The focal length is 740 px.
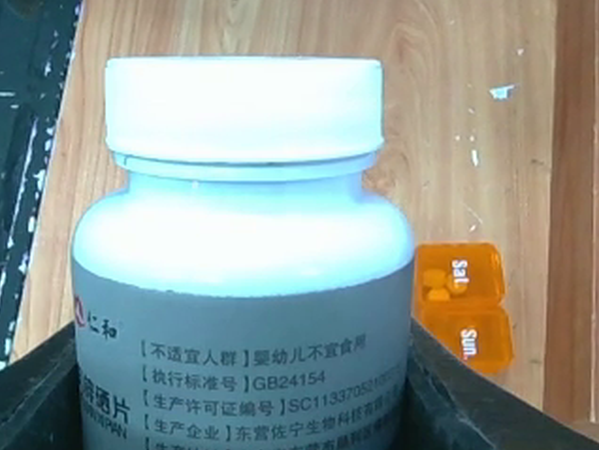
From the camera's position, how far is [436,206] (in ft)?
1.196

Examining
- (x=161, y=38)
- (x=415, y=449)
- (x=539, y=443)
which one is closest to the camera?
(x=539, y=443)

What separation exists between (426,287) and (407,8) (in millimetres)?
162

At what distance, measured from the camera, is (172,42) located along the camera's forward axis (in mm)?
381

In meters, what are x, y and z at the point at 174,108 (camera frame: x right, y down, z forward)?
(-0.015, -0.014, 0.088)

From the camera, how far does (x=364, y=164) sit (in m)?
0.097

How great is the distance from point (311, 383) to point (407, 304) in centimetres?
2.0

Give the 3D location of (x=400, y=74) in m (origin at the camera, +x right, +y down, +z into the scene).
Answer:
(0.053, -0.079, 0.387)

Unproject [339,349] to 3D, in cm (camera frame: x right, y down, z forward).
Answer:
(0.5, 1.5, 9.1)

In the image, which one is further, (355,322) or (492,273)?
(492,273)

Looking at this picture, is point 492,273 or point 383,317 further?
point 492,273

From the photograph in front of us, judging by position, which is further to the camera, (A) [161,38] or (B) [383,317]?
(A) [161,38]

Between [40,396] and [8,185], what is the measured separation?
27.5cm

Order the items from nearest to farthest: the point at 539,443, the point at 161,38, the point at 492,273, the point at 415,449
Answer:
the point at 539,443 < the point at 415,449 < the point at 492,273 < the point at 161,38

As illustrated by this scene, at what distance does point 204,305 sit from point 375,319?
0.89 inches

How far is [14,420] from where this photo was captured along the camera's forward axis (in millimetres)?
89

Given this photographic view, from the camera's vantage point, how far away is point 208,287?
0.086m

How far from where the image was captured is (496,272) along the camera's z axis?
0.333 m

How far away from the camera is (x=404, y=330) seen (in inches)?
4.09

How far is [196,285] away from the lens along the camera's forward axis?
8.6cm

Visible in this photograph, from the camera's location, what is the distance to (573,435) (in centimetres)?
8.5
